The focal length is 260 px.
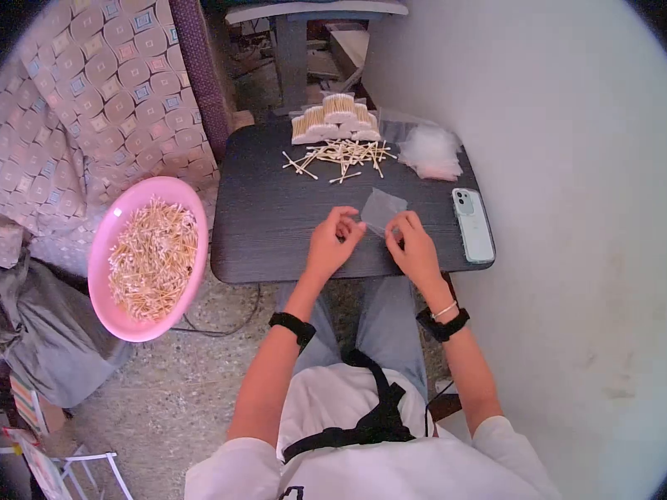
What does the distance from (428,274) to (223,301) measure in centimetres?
78.2

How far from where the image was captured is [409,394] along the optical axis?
0.407 metres

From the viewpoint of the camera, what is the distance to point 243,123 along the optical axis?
0.597 m

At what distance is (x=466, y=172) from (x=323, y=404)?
57.1 cm

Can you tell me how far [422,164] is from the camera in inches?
20.38

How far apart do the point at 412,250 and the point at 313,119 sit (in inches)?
13.10

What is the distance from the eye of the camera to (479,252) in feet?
1.515

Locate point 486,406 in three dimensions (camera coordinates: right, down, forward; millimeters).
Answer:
(240, 241, 290)

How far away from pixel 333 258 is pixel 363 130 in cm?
30.4

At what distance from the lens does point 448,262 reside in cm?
45.1

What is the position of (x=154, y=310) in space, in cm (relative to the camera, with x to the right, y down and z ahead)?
(-36.2, 11.7, 41.3)

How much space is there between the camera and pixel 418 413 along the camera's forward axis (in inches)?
14.82

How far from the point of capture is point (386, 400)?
37.3 centimetres

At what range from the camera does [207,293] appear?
0.902m

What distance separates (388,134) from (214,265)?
0.473m

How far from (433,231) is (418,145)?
219mm

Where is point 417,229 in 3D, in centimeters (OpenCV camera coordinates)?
(13.8, -3.4, 40.4)

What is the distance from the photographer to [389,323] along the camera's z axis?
0.578 metres
